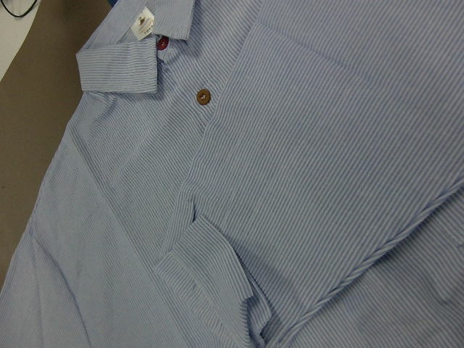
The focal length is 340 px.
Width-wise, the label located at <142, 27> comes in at 2.6 cm.
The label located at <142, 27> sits 32.2 cm from the camera.
